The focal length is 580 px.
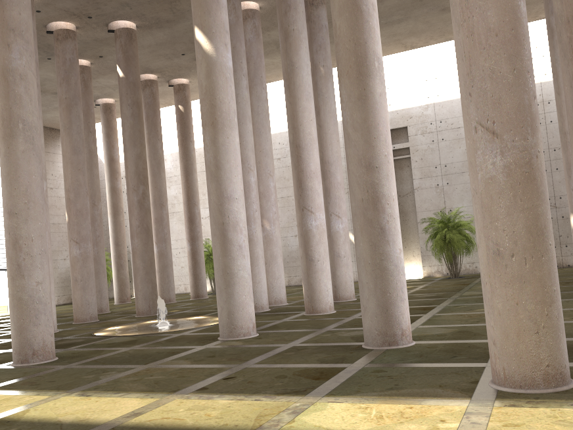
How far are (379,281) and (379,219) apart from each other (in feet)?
3.36

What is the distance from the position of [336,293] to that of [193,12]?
33.0ft

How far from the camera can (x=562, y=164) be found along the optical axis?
25.8 m

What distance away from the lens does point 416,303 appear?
641 inches

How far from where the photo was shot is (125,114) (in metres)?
20.6

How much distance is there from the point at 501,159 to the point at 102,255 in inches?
793

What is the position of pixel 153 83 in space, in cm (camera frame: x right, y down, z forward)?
(-614, -605, 2682)

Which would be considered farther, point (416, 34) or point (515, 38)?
point (416, 34)

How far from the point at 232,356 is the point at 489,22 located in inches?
262

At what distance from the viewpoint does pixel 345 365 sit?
8425 mm

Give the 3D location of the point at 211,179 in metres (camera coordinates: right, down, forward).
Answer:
(-1.62, -0.77, 12.53)

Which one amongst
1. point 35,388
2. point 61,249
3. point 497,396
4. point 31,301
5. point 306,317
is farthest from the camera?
point 61,249

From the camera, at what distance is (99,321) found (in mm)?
19601

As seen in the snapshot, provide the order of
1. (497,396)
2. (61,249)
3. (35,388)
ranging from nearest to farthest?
(497,396) → (35,388) → (61,249)

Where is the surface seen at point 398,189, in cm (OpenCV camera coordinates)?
(550, -127, 2883)

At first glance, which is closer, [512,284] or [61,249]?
[512,284]

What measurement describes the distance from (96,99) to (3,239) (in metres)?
8.94

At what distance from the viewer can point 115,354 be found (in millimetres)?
11523

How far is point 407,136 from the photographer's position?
94.2 ft

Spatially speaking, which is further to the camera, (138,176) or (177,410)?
(138,176)

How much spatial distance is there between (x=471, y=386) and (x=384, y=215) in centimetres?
363

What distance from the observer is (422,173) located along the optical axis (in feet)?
92.5

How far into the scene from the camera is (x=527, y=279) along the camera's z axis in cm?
619
